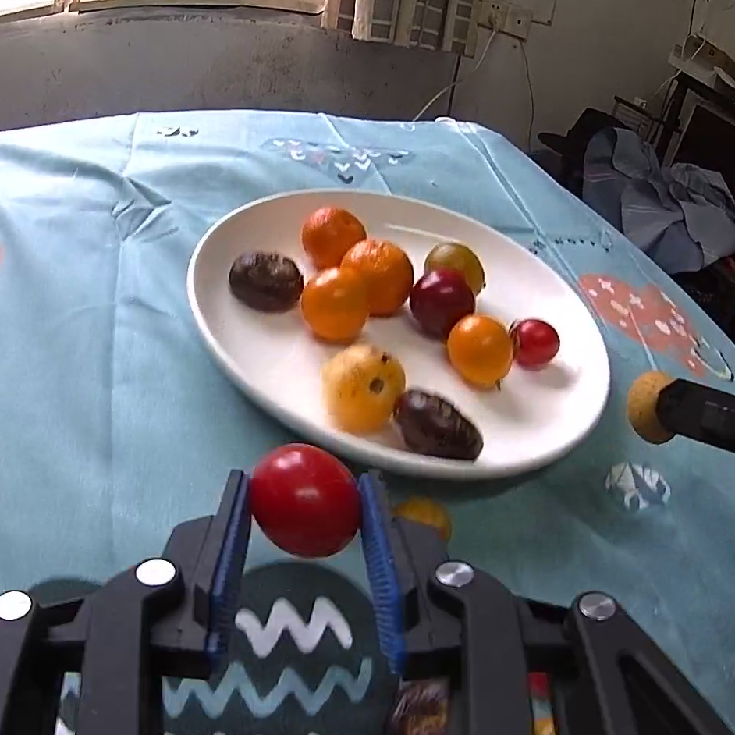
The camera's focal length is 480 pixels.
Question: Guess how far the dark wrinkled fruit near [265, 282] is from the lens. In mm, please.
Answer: Its depth is about 266mm.

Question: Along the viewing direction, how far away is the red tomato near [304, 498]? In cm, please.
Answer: About 11.1cm from the camera.

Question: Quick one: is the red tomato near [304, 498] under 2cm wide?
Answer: no

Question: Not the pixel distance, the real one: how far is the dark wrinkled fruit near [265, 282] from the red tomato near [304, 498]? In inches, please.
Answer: It comes to 6.9in.

